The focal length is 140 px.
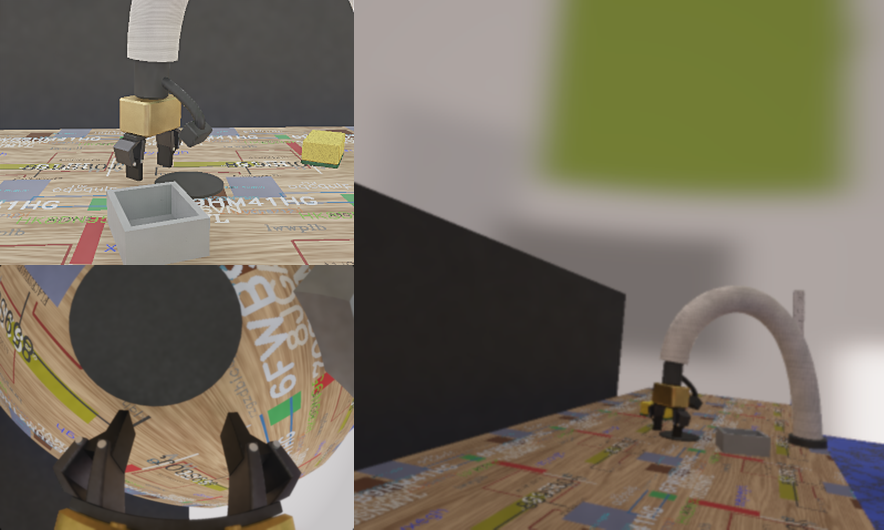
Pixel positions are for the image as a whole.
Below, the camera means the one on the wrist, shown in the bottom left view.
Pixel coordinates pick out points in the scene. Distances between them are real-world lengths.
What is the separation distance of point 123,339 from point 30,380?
0.406 feet

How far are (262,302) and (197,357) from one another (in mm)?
49

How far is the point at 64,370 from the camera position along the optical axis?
0.08 metres

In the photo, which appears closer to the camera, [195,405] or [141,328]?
[141,328]

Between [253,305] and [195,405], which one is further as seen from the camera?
[195,405]

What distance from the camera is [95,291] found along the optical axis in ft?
0.14

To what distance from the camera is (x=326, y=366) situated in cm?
6.2

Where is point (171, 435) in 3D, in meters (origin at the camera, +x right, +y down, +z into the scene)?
(-0.005, 0.033, 0.116)

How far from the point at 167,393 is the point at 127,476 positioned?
0.669ft

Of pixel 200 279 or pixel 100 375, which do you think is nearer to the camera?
pixel 200 279

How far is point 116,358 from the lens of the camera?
0.224 feet

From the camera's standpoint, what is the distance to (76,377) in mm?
80

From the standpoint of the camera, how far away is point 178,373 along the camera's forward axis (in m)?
0.07

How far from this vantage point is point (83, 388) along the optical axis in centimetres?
8.6

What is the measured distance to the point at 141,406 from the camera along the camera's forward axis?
0.10 meters

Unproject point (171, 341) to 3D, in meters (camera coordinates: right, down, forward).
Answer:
(-0.003, -0.027, 0.063)

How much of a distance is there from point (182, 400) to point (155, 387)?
0.02 m
